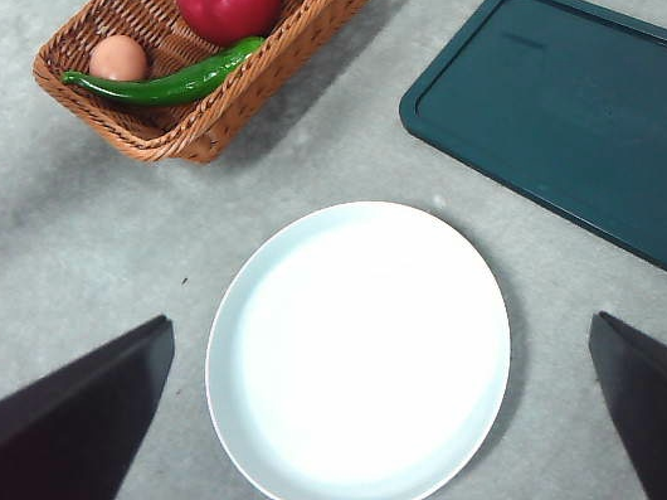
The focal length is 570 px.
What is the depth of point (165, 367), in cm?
12.0
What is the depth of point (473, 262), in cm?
34.4
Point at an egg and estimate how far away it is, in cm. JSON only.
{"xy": [118, 58], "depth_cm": 46.7}
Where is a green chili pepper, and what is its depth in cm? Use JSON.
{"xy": [165, 85], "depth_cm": 45.1}
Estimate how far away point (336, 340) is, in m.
0.353
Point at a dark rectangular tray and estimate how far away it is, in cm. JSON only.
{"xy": [597, 127], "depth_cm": 38.6}
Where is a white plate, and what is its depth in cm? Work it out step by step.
Pixel: (358, 349)
Opposite edges: (207, 350), (510, 350)
Span in the image = 510 − 207 = 303 px
Real span ≈ 18.4 cm
Distance = focal length × real span ÷ span in the image = 570 × 18.4 ÷ 303 = 34.6 cm
